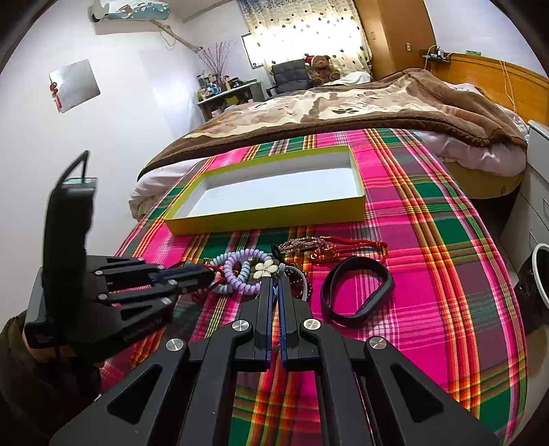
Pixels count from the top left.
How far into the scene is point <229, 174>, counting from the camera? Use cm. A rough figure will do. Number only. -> 38
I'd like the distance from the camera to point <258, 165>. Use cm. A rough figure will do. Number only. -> 36
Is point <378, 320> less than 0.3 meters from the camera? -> yes
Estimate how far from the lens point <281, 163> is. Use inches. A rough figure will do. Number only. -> 14
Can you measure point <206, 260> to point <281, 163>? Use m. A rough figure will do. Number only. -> 0.21
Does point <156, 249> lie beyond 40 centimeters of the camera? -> no
